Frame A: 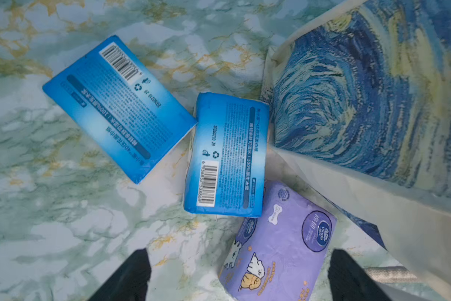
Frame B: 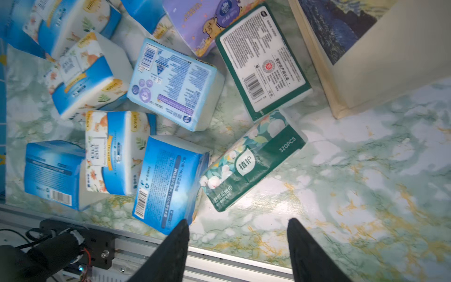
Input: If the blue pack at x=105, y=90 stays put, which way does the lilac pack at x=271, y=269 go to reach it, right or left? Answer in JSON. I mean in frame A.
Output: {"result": "left"}
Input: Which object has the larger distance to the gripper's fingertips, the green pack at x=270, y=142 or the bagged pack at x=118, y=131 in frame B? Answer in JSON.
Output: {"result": "bagged pack"}
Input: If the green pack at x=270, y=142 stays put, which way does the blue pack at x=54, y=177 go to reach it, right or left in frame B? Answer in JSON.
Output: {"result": "right"}
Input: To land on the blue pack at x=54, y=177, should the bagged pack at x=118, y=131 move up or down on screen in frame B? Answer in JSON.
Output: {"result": "down"}
